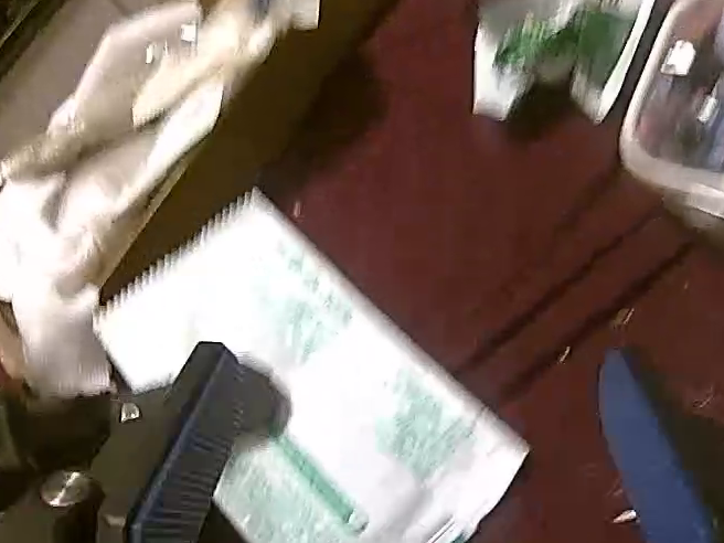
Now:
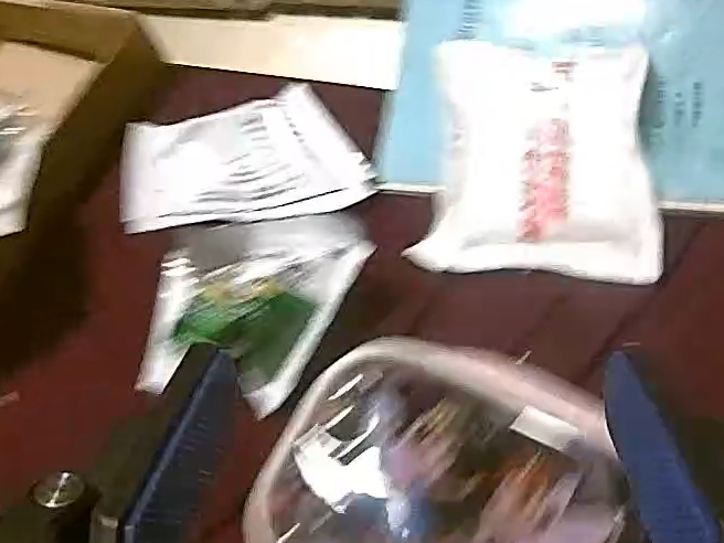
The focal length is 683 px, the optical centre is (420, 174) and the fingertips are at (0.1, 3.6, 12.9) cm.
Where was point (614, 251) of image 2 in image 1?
out of view
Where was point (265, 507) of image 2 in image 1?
[636, 130]
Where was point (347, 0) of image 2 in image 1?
out of view
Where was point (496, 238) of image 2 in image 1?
out of view
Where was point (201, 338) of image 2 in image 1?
[530, 55]
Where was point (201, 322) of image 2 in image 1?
[523, 48]
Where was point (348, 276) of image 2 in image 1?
out of view
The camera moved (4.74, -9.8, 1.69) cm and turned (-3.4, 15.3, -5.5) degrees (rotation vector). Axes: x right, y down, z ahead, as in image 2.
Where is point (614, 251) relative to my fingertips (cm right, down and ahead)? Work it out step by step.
Match in image 1: out of view, so can't triangulate
Depth by eye ≈ 18.7 cm
Right of the camera ≈ 5.5 cm
Down from the camera ≈ 2.2 cm
From the fingertips = (right, down, depth) - fingertips = (5.5, 2.2, 18.7) - (0.1, 3.6, 12.9) = (5.4, -1.4, 5.8) cm
Between the fingers? no
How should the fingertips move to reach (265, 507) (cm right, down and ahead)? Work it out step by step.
Match in image 1: (636, 130)
Lens distortion: too large to triangulate
Depth by eye ≈ 15.0 cm
Right of the camera ≈ -3.8 cm
Down from the camera ≈ 8.1 cm
From the fingertips = (right, down, depth) - fingertips = (-3.8, 8.1, 15.0) - (0.1, 3.6, 12.9) = (-3.9, 4.5, 2.1) cm
Between the fingers? no
